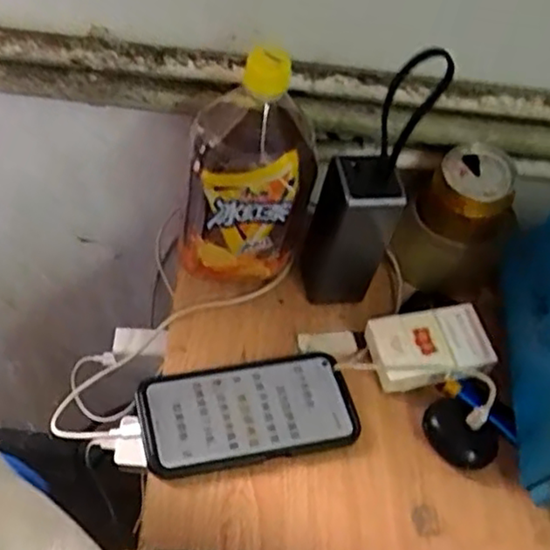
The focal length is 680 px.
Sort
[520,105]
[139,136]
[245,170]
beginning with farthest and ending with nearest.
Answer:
[139,136]
[520,105]
[245,170]

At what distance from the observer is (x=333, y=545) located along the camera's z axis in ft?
1.58

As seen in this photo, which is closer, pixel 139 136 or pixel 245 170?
pixel 245 170

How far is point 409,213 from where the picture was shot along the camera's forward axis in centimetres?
62.0

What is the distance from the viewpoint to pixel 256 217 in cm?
53.1

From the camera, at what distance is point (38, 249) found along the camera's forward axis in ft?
2.55

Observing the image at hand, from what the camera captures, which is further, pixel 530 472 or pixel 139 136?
pixel 139 136

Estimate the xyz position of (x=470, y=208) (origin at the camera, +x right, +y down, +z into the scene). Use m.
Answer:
(0.152, -0.051, 0.570)

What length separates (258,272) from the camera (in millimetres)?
588

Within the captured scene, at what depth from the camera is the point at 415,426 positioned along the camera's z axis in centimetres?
54.7

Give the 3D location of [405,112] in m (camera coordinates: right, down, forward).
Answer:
(0.102, -0.129, 0.578)

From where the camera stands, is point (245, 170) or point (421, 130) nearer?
point (245, 170)

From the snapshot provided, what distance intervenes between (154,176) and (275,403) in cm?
31.1

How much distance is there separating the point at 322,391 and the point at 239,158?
19.2 cm

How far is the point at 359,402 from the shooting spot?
545 millimetres

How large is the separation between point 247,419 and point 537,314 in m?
0.22

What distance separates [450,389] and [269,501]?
0.18 metres

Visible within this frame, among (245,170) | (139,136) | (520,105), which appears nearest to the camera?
(245,170)

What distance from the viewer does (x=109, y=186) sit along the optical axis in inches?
26.34

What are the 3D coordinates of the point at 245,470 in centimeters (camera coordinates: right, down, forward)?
(-2.3, 14.6, 49.6)

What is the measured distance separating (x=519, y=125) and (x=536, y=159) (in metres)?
0.04

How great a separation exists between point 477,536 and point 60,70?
1.571 ft

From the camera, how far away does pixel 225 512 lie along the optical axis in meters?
0.48
